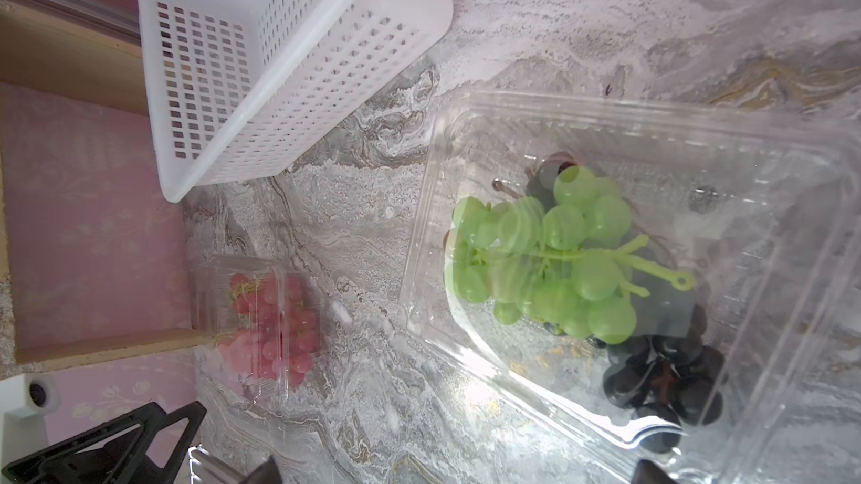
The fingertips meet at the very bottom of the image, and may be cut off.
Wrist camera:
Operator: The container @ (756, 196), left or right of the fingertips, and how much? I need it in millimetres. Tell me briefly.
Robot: Approximately 138 mm to the right.
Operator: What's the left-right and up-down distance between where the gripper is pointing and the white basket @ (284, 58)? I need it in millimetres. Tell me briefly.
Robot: 96 mm to the left and 104 mm up, roughly.
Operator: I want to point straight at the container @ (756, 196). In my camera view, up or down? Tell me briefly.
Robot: Looks like up.
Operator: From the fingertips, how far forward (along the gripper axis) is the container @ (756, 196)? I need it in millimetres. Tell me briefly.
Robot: 98 mm ahead.
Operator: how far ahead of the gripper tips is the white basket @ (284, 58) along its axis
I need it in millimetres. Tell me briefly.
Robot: Close to 167 mm.
